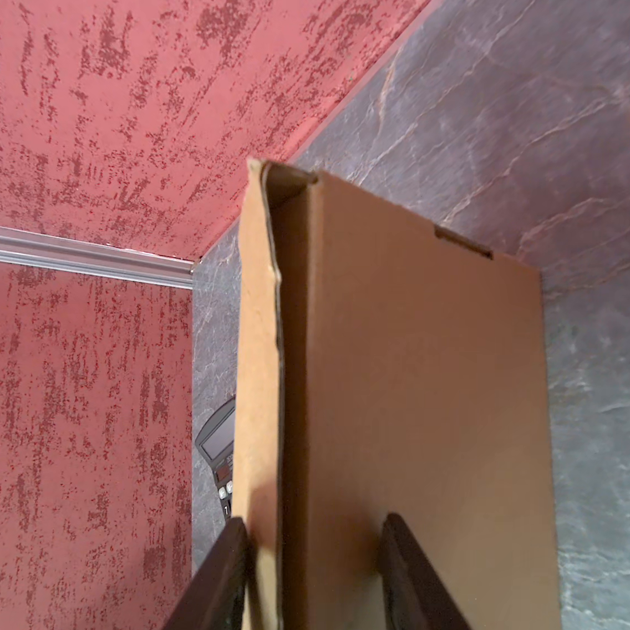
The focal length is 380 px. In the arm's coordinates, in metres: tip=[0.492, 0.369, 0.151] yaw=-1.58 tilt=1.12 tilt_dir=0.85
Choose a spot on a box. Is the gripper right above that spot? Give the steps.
Box: pixel (392, 380)
Where the gripper would land: (476, 492)
Error right in the image: about 0.008 m (measured in the arm's xy plane; from this camera angle, the point appears left of the landing spot)
Error up in the image: about 0.037 m
Image right, in the arm's axes = (cos(yaw), sin(yaw)) = (cos(-1.58), sin(-1.58)) = (-0.009, -1.000)
Image up, in the arm's axes = (-sin(yaw), cos(yaw)) = (1.000, -0.009)
Move = error right * image right + error up * image up = 0.008 * (-0.009, -1.000) + 0.037 * (1.000, -0.009) = (0.037, -0.008) m
New position = tip + move = (0.492, 0.369) + (0.037, -0.008) = (0.529, 0.361) m
Length of the move = sqrt(0.037^2 + (-0.008)^2) = 0.038 m
Lined up (within 0.02 m)? 0.038 >= 0.02, so no
